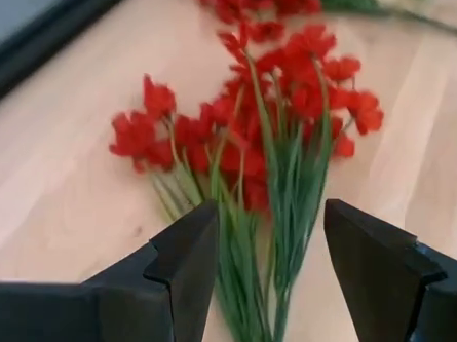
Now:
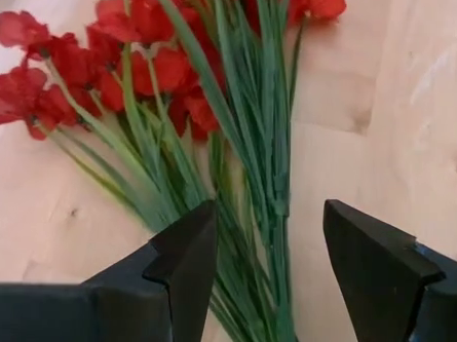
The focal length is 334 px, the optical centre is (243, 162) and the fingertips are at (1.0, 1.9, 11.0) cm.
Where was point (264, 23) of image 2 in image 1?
[323, 149]
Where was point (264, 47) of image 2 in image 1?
[316, 163]
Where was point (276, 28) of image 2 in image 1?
[327, 155]
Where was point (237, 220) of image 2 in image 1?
[259, 270]
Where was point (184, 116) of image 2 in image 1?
[245, 194]
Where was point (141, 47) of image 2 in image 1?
[236, 140]
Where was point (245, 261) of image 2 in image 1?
[258, 307]
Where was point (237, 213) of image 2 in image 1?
[261, 266]
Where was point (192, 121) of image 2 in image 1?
[251, 199]
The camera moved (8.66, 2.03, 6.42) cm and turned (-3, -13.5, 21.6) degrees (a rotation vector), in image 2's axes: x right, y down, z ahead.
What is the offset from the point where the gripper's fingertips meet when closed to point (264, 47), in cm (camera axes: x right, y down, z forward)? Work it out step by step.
Match in image 1: (316, 163)
Lens distortion: small
Without the rotation = (316, 163) rotated by (3, 13.5, -21.6) degrees = (394, 100)
Shift in x = 394 - 264 = 130 px
Pixels from centre = 394 - 243 = 151 px
Depth = (focal length · move right - pixels from centre · move ahead) / shift = (334 · 8.66 - 151 · 6.42) / 130 = (2892.44 - 969.42) / 130 = 1923.02 / 130 = 14.8 cm
Right of the camera = (x - centre x) · depth / focal length = (264 - 243) · 14.8 / 334 = 0.9 cm
Down from the camera = (y - centre y) · depth / focal length = (47 - 162) · 14.8 / 334 = -5.1 cm
From the fingertips = (right, down, depth) - fingertips = (0.9, -5.1, 14.8) - (1.0, 1.9, 11.0) = (-0.1, -7.0, 3.8) cm
Is that point where the fingertips would close? no
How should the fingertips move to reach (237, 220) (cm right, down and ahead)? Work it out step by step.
Match in image 1: (259, 270)
Lens distortion: small
Without the rotation = (259, 270) rotated by (3, 13.5, -21.6) degrees = (375, 228)
Shift in x = 375 - 237 = 138 px
Pixels from centre = 375 - 243 = 132 px
Depth = (focal length · move right - pixels from centre · move ahead) / shift = (334 · 8.66 - 132 · 6.42) / 138 = (2892.44 - 847.44) / 138 = 2045 / 138 = 14.8 cm
Right of the camera = (x - centre x) · depth / focal length = (237 - 243) · 14.8 / 334 = -0.3 cm
Down from the camera = (y - centre y) · depth / focal length = (220 - 162) · 14.8 / 334 = 2.6 cm
From the fingertips = (right, down, depth) - fingertips = (-0.3, 2.6, 14.8) - (1.0, 1.9, 11.0) = (-1.3, 0.7, 3.8) cm
Is that point where the fingertips would close? no
